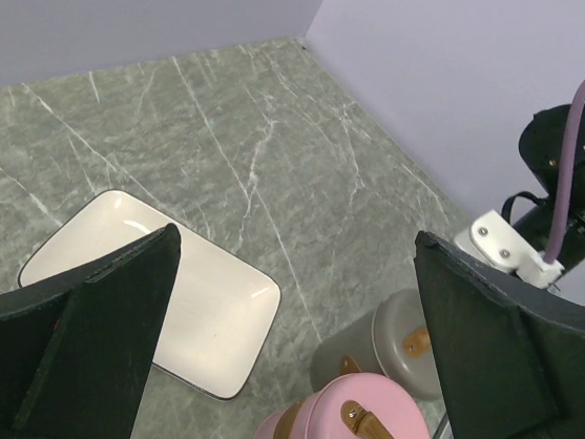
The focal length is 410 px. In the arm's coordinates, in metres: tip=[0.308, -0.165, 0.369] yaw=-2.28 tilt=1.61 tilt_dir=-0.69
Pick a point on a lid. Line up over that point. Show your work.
Lid: at (399, 331)
Spot straight below the gripper: (145, 433)
Offset right in the picture ≈ 0.192 m
Offset up in the picture ≈ 0.078 m
Picture right, in the arm's axes = (cos(yaw), sin(yaw)) = (cos(-2.28), sin(-2.28)) = (-0.651, -0.759)
Picture up, in the arm's axes = (-sin(yaw), cos(yaw)) = (0.759, -0.651)
Move = offset right × picture right + offset up × picture up = 0.192 × (-0.651, -0.759) + 0.078 × (0.759, -0.651) = (-0.066, -0.197) m
Target = tip + move = (0.308, -0.165) + (-0.066, -0.197) = (0.242, -0.362) m
Distance to move = √((-0.066)² + (-0.197)²) = 0.208 m
Already lined up (within 0.02 m)? 0.208 ≥ 0.02, so no
